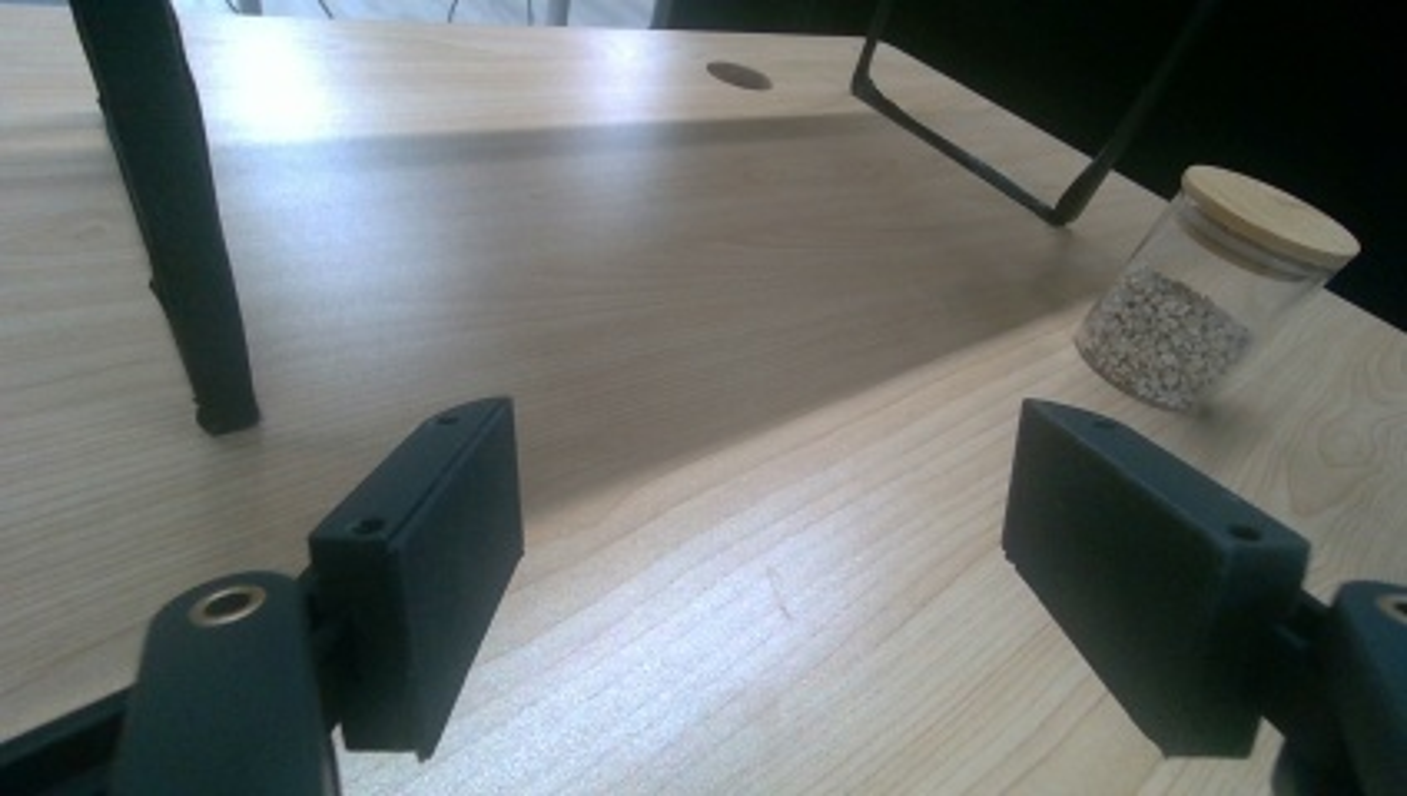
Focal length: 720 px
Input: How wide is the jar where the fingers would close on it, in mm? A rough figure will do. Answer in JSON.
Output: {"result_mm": 63}
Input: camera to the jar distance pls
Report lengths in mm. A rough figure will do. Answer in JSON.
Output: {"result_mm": 283}
